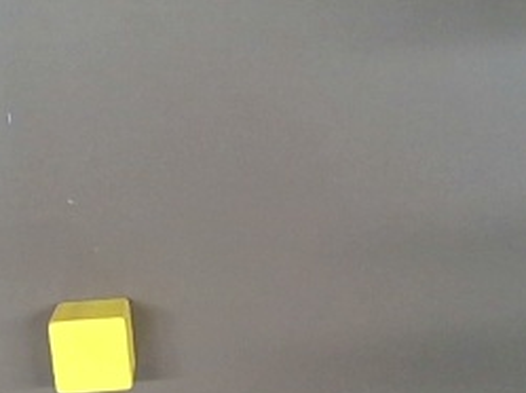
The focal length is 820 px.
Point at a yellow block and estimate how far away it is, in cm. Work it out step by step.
Location: (94, 347)
Endpoints: (48, 350), (137, 343)
Span in the image = √((137 - 48)² + (350 - 343)²) = 89 px
True span ≈ 5.6 cm
Depth = focal length × true span / span in the image = 820 × 5.6 / 89 = 51.6 cm
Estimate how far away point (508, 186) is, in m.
0.535
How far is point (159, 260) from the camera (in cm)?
55.3
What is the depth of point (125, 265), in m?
0.554
